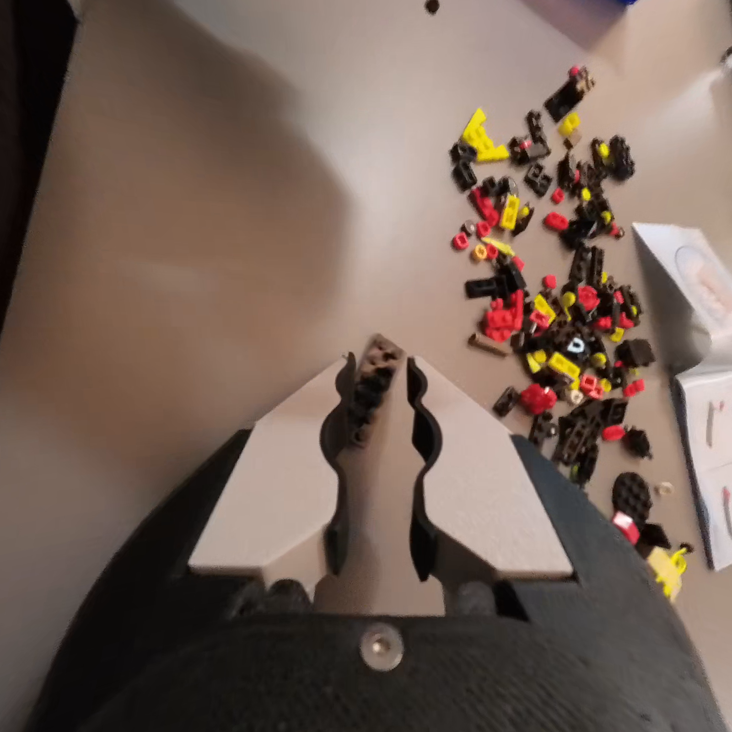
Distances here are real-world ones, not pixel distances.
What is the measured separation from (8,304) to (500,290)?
20.0 cm

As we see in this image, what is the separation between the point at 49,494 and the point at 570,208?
0.30m

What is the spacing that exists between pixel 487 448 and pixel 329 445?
0.133 ft

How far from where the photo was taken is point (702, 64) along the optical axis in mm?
375

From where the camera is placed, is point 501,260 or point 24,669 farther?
point 501,260

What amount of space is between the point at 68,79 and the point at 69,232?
0.06m

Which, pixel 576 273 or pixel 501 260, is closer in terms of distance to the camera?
pixel 501 260

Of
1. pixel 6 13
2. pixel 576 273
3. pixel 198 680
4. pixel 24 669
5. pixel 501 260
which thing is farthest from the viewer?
pixel 576 273

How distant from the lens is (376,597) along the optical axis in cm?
14.1

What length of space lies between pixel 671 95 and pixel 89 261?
18.27 inches

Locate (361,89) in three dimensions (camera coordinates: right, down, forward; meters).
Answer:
(-0.001, -0.134, 0.191)

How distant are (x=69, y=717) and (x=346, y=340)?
0.13 meters

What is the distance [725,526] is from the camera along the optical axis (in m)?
0.24

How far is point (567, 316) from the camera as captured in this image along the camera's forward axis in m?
0.21

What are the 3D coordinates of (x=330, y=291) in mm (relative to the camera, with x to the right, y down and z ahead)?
(-14, -31, 162)

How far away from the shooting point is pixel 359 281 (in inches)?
6.63

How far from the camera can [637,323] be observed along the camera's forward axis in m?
0.24

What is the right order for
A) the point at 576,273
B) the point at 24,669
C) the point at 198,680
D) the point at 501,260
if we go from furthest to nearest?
the point at 576,273, the point at 501,260, the point at 24,669, the point at 198,680

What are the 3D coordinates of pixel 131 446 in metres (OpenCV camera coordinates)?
(-0.075, 0.026, 0.122)

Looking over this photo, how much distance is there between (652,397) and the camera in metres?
0.24

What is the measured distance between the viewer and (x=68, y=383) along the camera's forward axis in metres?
0.12

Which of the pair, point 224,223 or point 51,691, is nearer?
point 51,691

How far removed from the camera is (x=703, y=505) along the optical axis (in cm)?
23.1
